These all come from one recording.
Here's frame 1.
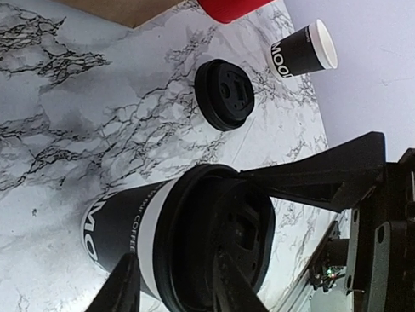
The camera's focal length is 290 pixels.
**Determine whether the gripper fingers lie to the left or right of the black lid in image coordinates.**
left

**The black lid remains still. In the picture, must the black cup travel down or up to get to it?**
up

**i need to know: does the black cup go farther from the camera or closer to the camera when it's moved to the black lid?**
farther

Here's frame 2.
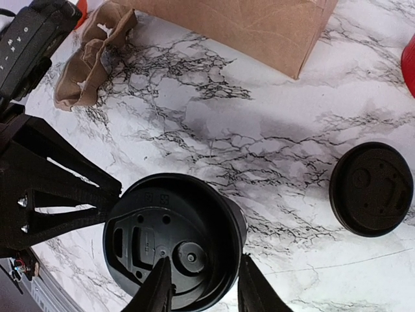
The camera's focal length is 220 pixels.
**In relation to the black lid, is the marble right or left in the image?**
left

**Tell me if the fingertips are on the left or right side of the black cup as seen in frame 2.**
right

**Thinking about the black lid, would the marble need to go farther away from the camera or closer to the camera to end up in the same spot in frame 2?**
closer

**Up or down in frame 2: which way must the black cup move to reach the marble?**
up

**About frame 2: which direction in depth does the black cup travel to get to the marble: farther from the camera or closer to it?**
farther

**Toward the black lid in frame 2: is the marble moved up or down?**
down

